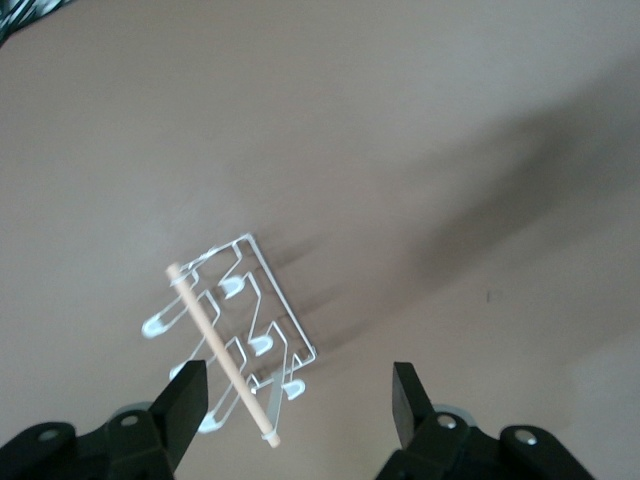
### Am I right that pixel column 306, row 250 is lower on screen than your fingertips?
no

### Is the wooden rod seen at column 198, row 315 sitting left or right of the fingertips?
left

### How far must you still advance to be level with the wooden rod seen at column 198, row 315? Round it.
27 centimeters

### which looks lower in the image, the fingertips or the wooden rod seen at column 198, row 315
the fingertips

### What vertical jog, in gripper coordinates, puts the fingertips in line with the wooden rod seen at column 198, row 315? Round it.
down 4 centimeters

